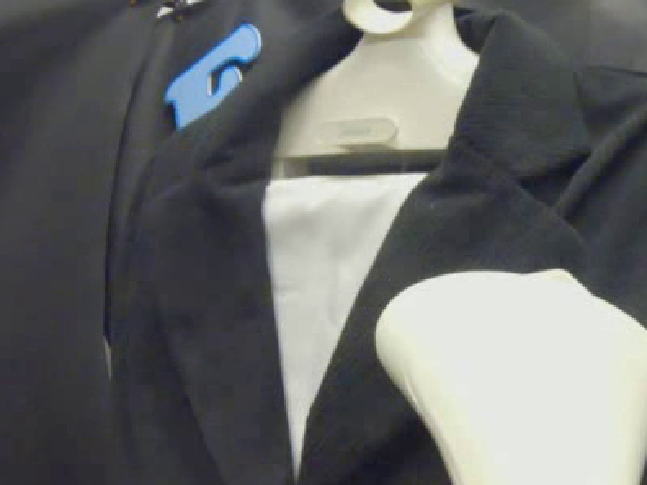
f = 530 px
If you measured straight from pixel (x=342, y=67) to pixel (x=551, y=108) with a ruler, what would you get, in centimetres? 13.5 cm
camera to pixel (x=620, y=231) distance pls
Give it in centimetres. 19.7 cm
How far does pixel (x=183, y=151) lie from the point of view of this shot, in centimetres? 31.7 cm
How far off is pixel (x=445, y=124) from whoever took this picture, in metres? 0.255 m
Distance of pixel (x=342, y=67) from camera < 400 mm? yep
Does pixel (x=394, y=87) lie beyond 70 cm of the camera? nope
